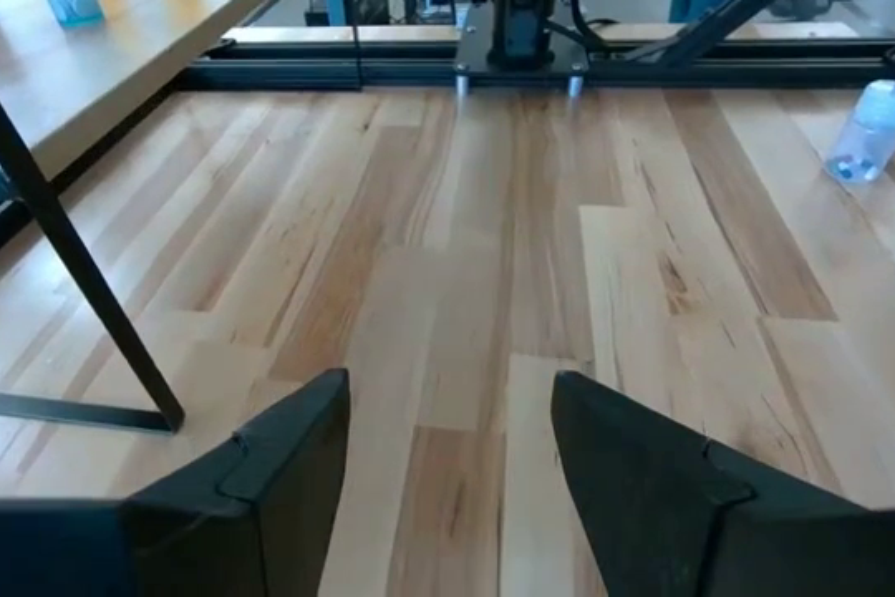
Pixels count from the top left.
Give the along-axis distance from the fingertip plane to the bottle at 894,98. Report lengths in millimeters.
around 270 millimeters
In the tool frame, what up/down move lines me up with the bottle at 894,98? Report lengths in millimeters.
up by 62 millimeters
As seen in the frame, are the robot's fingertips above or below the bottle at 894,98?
below
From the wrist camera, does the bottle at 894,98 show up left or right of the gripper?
right
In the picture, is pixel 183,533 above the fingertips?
no
